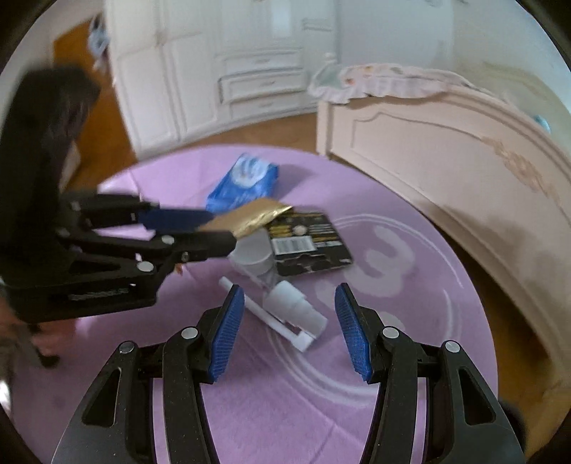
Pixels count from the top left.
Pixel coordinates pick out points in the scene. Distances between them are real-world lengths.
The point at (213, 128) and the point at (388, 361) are 216.1 cm apart.
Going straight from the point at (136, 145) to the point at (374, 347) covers 214.5 cm.
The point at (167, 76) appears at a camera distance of 124.8 cm.
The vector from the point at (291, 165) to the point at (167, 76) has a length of 185.1 cm.
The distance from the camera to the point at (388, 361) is 6.3 cm.
